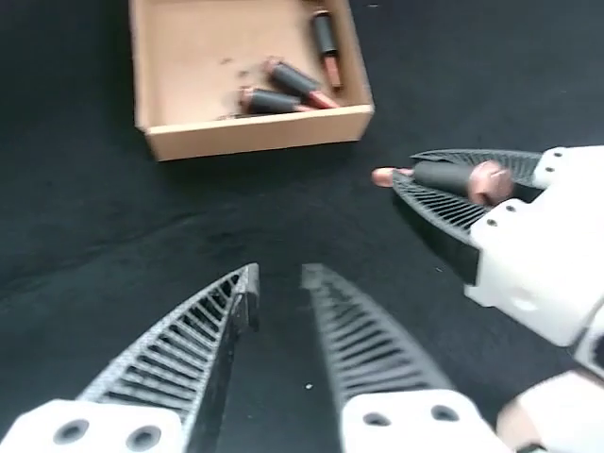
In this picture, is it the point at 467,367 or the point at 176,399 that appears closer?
the point at 176,399

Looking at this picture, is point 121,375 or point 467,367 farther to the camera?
point 467,367

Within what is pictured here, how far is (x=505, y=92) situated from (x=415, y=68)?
84 millimetres

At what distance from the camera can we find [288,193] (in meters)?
0.32

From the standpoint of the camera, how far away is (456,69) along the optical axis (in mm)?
388

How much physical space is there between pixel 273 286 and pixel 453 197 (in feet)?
0.44

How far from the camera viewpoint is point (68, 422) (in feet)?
0.24

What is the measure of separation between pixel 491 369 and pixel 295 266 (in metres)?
0.15

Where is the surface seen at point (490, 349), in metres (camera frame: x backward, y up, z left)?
(-0.294, -0.089, -0.135)

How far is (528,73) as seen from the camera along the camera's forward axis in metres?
0.40

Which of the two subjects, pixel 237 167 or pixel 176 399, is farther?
pixel 237 167

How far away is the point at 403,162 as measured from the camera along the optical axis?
341 millimetres

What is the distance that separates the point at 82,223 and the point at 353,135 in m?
0.20

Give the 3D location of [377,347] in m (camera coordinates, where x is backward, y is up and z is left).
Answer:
(-0.091, -0.027, -0.018)

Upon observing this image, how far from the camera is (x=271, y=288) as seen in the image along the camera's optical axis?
287 mm

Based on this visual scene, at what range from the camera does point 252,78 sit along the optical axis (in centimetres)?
34.8

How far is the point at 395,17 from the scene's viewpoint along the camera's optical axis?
40.2cm

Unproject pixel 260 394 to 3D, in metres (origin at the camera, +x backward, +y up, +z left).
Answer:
(-0.262, -0.106, 0.019)

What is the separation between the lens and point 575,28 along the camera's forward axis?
0.44m

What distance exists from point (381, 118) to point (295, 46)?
9.6cm

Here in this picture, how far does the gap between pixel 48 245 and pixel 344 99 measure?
24.1 centimetres

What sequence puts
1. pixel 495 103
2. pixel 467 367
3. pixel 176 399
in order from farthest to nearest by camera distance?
1. pixel 495 103
2. pixel 467 367
3. pixel 176 399

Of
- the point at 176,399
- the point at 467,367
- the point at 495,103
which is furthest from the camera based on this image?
the point at 495,103
